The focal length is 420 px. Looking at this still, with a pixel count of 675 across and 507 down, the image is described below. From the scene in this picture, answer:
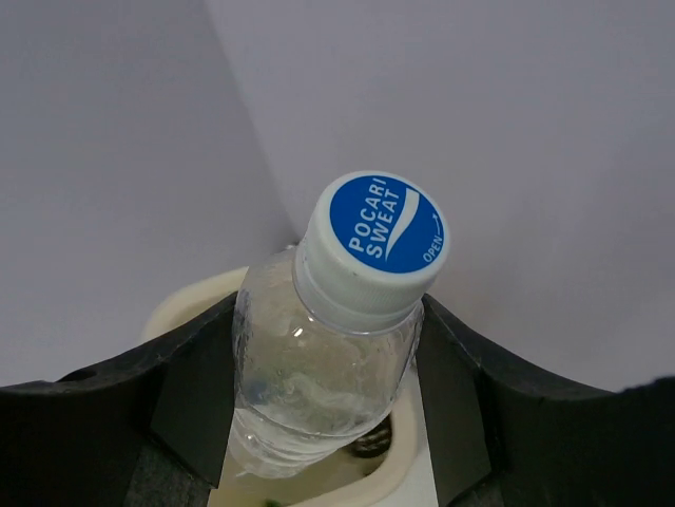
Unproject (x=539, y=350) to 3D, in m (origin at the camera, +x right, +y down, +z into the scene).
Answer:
(0.177, 0.092, 0.378)

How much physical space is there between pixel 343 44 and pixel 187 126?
21.7 centimetres

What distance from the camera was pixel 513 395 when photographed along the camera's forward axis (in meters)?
0.061

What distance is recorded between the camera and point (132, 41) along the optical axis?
350mm

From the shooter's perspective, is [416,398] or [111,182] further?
[111,182]

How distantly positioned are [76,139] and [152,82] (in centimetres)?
8.5

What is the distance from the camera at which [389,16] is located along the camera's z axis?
0.810 feet

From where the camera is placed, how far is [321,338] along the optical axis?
0.109m

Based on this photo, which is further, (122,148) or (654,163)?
(122,148)

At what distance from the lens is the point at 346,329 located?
0.103m

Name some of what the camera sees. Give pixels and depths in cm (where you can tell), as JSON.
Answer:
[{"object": "clear crinkled plastic bottle", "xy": [316, 370]}, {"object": "dark cap", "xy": [370, 444], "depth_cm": 41.9}]

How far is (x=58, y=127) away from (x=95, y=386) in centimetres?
36.9

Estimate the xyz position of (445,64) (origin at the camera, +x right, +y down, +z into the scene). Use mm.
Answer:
(58, -109, 242)

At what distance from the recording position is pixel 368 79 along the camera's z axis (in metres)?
0.299

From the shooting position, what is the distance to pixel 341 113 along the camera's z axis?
0.352 m

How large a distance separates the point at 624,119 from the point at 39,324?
54.4 cm

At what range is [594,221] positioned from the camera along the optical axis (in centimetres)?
24.0

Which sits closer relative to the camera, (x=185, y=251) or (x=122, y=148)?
(x=122, y=148)
